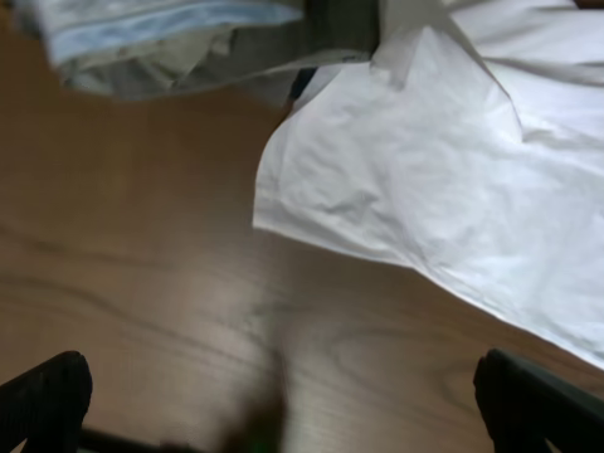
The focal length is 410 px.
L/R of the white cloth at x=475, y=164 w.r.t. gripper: right
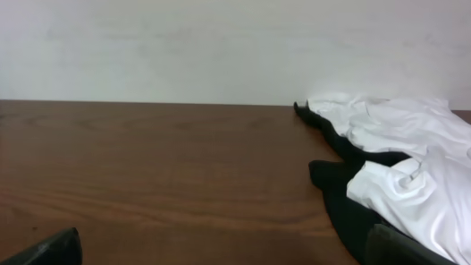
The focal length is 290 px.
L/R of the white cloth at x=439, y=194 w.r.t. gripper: right
